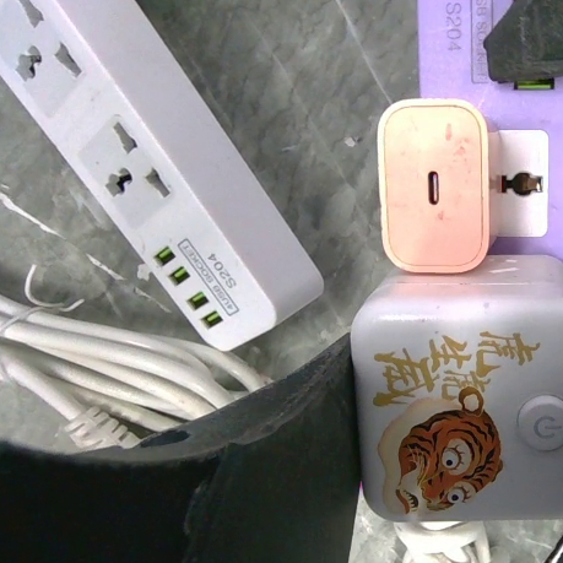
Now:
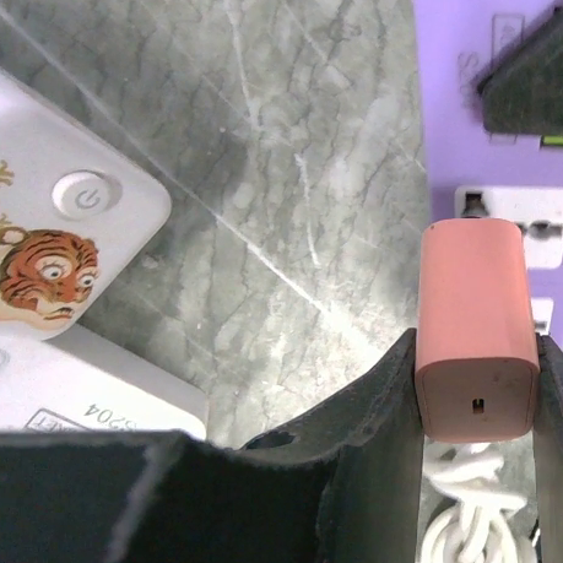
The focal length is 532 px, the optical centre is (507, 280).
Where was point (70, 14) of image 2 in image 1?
out of view
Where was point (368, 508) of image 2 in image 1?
on the gripper
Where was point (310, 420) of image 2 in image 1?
on the gripper
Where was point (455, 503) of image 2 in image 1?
hidden
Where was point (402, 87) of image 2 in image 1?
hidden
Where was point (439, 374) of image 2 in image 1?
moved
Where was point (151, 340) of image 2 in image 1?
[332, 197]
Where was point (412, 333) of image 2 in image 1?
moved
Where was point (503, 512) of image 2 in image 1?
out of view
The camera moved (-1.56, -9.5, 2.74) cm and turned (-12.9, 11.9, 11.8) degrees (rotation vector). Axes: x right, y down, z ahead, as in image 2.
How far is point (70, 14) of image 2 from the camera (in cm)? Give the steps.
Same point in image 1: out of view, so can't triangulate
Estimated depth ≈ 17.4 cm
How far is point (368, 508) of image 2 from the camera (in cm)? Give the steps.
Same point in image 1: it moves with the camera, so can't triangulate
Estimated depth ≈ 7.2 cm
